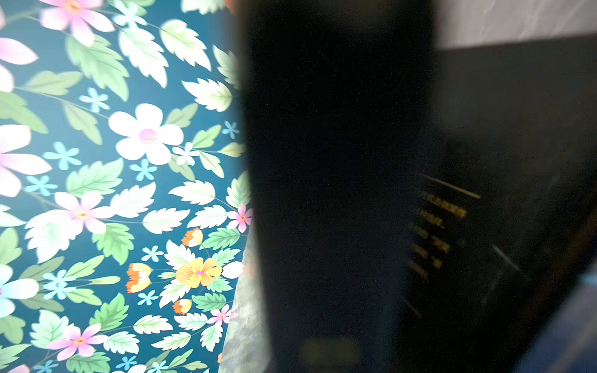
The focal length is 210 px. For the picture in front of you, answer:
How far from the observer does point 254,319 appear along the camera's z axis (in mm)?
343

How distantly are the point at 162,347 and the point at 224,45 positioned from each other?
0.570 metres

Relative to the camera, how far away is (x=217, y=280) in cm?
45.4

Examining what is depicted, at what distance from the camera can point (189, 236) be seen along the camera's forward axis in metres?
0.396

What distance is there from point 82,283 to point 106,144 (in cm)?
22.2

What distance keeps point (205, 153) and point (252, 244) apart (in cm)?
17.1

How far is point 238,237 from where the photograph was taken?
1.455ft

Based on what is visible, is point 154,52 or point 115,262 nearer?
point 154,52

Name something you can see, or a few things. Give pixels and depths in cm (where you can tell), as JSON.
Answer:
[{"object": "landscape strip", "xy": [247, 322], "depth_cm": 36.8}, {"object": "dark book", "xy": [336, 193]}]

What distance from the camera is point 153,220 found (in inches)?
14.07

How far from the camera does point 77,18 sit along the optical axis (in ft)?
0.805

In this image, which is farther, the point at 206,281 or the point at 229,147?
the point at 206,281

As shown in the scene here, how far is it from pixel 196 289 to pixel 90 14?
44.0 cm

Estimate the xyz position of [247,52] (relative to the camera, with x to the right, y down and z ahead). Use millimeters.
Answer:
(-97, -195, 336)

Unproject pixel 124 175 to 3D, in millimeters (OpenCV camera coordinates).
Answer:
(-279, -9, 317)

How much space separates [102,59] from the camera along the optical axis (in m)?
0.266

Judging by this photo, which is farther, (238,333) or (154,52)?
(238,333)

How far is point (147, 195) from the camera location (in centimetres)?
34.1
